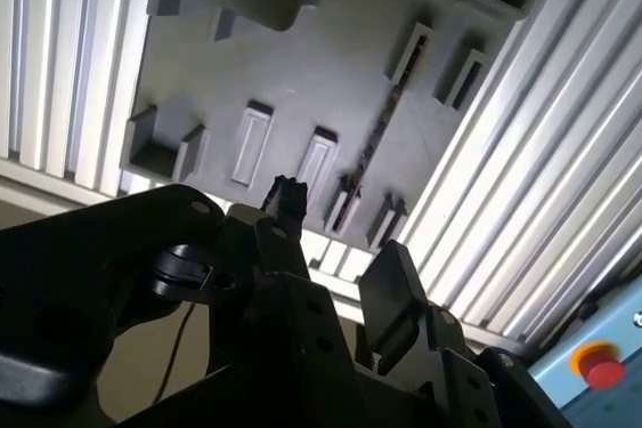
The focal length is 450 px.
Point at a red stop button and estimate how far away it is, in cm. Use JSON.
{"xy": [600, 368], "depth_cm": 33.9}
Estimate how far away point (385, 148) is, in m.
0.311
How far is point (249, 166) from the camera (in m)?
0.314
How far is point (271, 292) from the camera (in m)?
0.091
